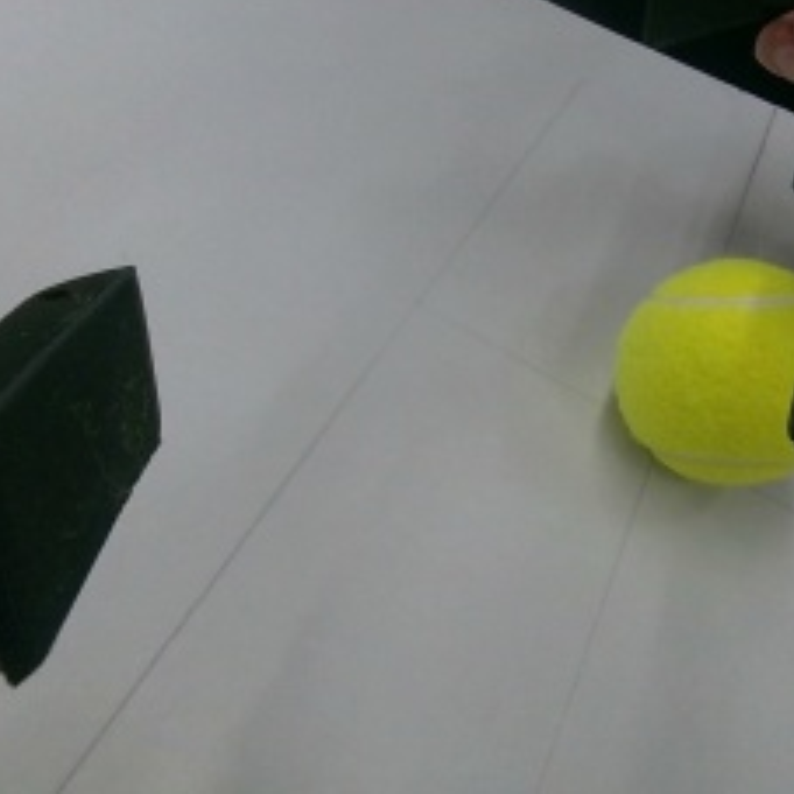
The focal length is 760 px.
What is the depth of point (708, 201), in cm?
34.2
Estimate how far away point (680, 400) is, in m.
0.204
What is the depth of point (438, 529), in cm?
21.0
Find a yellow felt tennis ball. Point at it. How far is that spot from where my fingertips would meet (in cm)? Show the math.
Where the fingertips would meet: pixel (459, 341), depth ≈ 10.8 cm
Yellow felt tennis ball: pixel (711, 341), depth ≈ 20.0 cm
Forward = object depth − fingertip depth = 20.0 − 10.8 = 9.2 cm
Right of the fingertips ≈ 7.0 cm
Down from the fingertips ≈ -0.4 cm
Distance = √(forward² + right² + down²) = √(9.2² + 7.0² + (-0.4)²) = 11.6 cm
